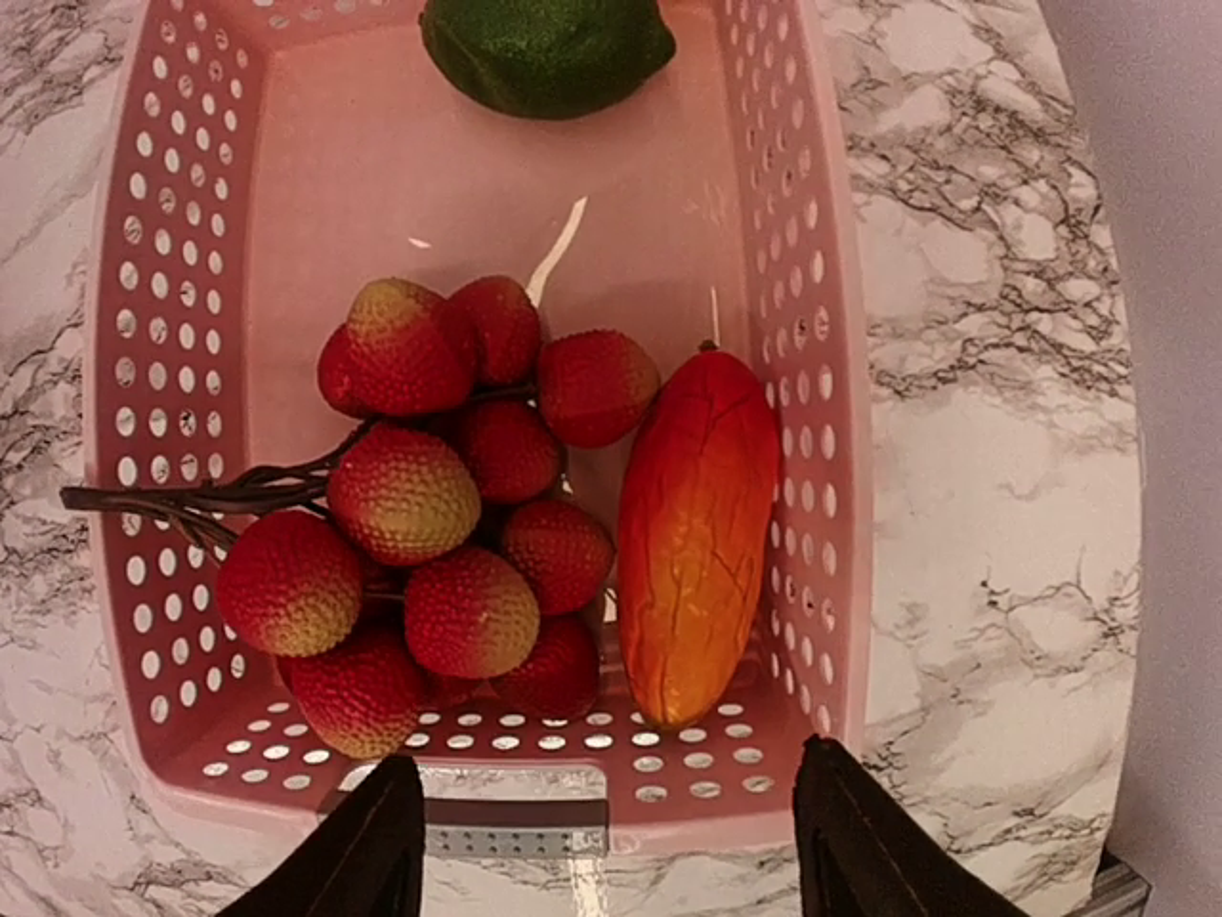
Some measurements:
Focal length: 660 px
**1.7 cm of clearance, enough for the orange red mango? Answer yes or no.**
no

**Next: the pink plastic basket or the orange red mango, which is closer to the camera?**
the orange red mango

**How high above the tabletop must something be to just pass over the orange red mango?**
5.6 cm

